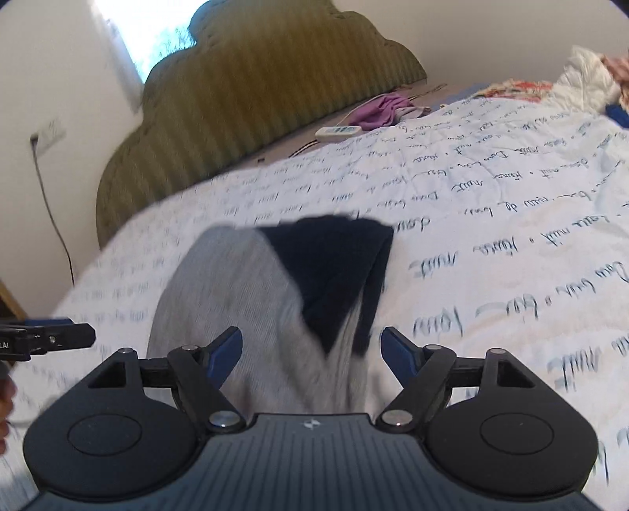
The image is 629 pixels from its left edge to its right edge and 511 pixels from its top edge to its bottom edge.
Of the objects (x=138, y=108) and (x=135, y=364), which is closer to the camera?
(x=135, y=364)

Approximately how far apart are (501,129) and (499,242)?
11.82 inches

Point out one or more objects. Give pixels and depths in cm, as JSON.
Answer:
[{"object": "grey garment", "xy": [244, 299], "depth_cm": 24.2}]

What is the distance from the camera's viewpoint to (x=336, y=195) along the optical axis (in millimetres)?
433

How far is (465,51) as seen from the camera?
51.05 inches

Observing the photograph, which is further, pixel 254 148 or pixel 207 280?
pixel 254 148

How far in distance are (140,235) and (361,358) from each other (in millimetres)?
690

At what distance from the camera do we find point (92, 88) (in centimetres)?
72.9

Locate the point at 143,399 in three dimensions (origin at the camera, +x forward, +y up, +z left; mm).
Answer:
(57, -33, 40)

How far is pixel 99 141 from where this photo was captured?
811mm

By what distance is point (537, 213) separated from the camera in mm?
234

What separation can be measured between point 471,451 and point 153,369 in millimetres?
89

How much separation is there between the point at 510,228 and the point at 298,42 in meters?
1.335

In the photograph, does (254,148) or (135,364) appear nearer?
(135,364)

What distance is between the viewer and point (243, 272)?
26.7 centimetres

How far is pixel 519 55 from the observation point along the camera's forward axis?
1027mm

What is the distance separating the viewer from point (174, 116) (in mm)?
918

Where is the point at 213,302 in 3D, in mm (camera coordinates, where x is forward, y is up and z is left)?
(241, -33, 83)
